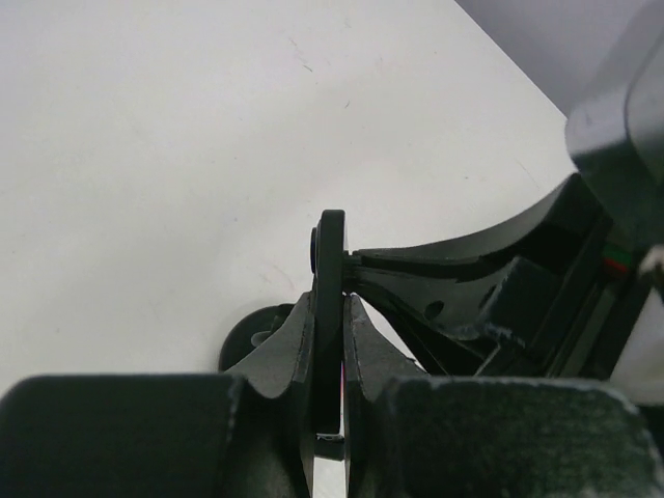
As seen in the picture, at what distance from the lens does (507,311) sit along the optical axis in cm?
11.4

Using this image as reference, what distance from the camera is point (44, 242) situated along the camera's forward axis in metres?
0.36

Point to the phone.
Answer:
[331, 244]

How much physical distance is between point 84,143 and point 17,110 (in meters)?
0.07

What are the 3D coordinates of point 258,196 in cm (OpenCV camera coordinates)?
(-7.8, -6.1, 42.1)

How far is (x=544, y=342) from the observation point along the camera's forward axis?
100 mm

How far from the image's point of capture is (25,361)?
1.092ft

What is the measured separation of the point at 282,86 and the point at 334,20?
0.13 meters

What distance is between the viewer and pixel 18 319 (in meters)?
0.34

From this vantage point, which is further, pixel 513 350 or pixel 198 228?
pixel 198 228

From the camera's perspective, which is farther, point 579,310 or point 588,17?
point 588,17

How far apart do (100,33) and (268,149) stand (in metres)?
0.22

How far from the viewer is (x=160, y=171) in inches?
15.98

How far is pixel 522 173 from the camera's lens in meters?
0.51

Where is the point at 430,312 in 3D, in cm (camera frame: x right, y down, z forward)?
(3.6, 2.1, 15.2)

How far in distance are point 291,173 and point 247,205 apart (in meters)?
0.06

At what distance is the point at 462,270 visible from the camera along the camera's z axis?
15.1cm
